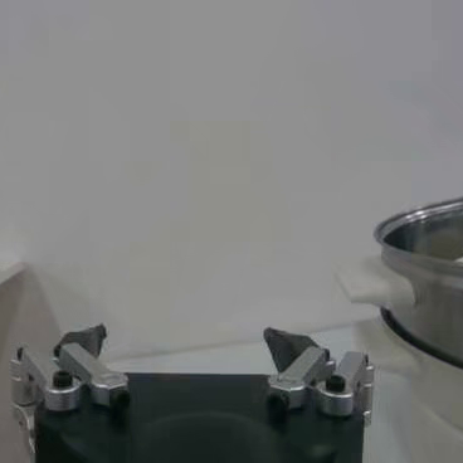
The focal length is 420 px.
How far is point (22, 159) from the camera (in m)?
0.693
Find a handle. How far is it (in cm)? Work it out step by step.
Position in the image: (373, 284)
Edge pixels: (336, 274), (412, 288)
Apparent span = sqrt((412 - 336)^2 + (288 - 274)^2) = 77 px
Actual span: about 6.3 cm
Depth = focal length * actual span / apparent span = 420 * 6.3 / 77 = 34.4 cm
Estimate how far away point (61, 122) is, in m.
0.675
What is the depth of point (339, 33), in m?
0.604
